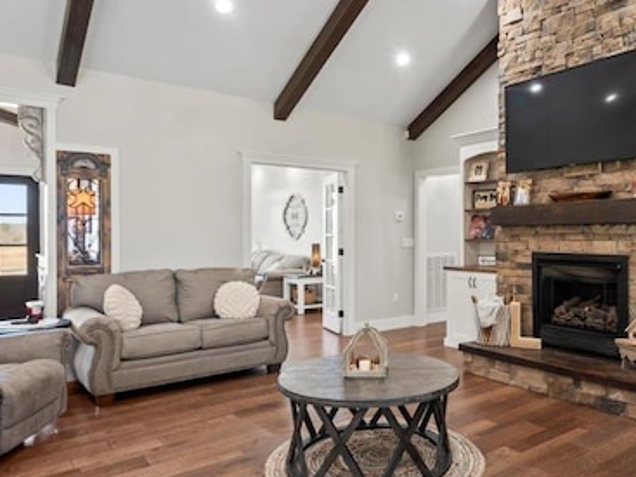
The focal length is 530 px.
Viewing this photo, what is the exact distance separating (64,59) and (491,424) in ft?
15.3

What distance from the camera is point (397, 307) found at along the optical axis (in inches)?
288

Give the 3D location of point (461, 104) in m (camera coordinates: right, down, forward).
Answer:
(1.89, -1.75, 6.72)

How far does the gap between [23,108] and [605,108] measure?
5.07 metres

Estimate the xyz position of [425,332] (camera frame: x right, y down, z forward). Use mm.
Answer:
(1428, 1228, 6835)

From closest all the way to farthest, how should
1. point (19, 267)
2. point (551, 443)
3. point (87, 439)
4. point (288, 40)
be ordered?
1. point (551, 443)
2. point (87, 439)
3. point (288, 40)
4. point (19, 267)

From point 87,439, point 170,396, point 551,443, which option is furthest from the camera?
point 170,396

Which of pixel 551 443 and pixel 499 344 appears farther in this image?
pixel 499 344

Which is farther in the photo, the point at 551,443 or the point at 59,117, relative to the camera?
the point at 59,117

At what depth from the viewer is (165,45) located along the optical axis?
5.30 metres

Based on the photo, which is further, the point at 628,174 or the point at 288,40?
the point at 288,40

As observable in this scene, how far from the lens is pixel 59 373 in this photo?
3799 mm

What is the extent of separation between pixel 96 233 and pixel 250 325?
5.83 ft

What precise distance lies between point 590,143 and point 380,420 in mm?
2834

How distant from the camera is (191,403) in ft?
14.3

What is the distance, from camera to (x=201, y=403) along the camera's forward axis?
170 inches

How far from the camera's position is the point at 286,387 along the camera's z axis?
2.83 m

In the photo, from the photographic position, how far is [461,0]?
5345 mm

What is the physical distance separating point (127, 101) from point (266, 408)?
3348 millimetres

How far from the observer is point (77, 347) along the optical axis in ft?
15.7

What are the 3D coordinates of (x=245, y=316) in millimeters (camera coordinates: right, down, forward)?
(-641, 723, 5117)

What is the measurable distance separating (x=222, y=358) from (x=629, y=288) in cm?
347

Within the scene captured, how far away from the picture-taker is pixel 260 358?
5.02 metres
